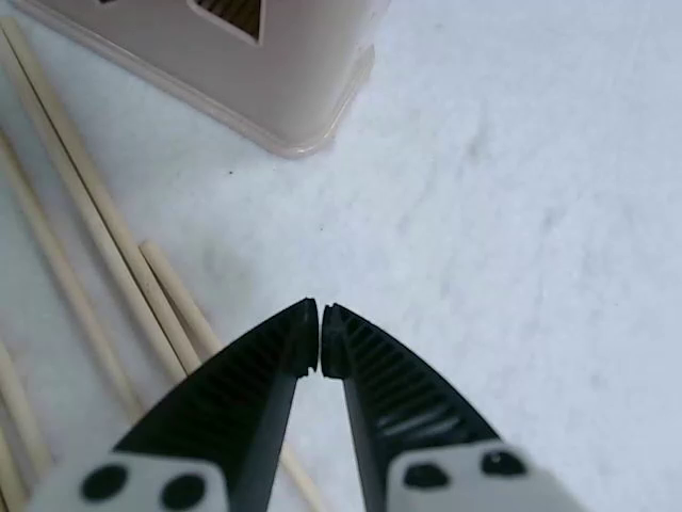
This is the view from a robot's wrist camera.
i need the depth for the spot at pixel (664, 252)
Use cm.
23 centimetres
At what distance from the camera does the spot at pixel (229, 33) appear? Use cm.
15 centimetres
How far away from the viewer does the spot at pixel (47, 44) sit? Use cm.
19 centimetres
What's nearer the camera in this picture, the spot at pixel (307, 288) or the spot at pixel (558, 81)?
the spot at pixel (307, 288)
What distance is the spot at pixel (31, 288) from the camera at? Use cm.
17 centimetres
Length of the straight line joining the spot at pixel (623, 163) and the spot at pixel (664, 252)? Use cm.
5 centimetres
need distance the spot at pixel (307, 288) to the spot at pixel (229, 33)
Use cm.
9 centimetres
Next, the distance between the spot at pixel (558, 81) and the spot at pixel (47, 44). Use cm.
23 centimetres
